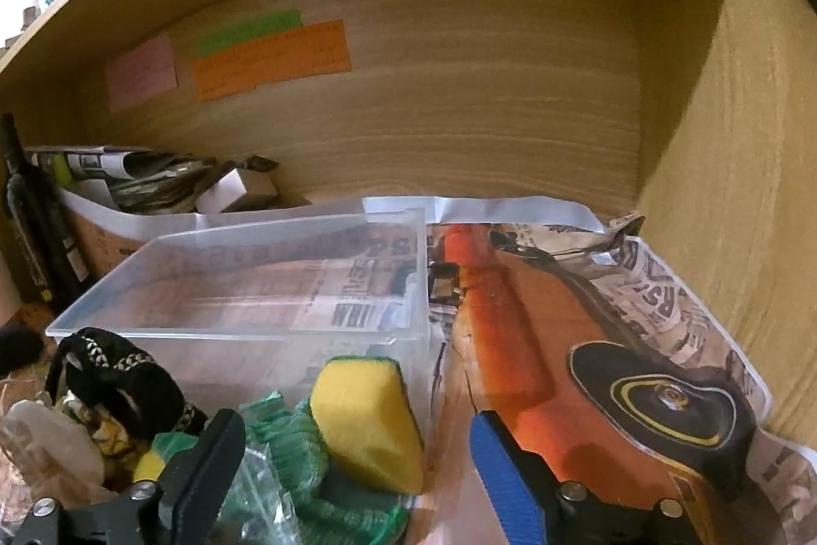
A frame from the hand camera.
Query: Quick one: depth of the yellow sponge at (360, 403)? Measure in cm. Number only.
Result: 13.7
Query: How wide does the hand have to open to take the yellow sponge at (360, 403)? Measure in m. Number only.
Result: 0.038
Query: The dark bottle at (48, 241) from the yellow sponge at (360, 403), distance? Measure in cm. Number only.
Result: 41.4
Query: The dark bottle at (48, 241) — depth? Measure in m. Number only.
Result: 0.308
